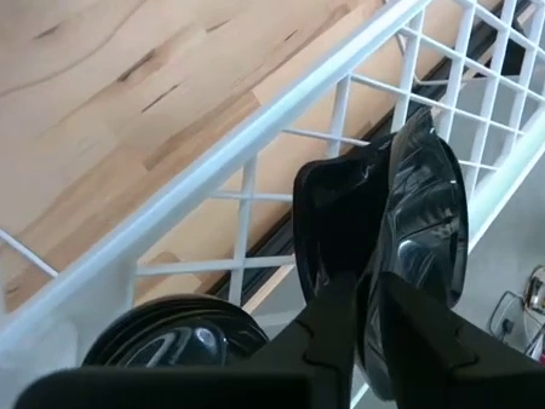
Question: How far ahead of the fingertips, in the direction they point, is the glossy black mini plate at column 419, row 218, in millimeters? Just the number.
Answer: 23

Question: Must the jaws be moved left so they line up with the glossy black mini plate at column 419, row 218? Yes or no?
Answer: no

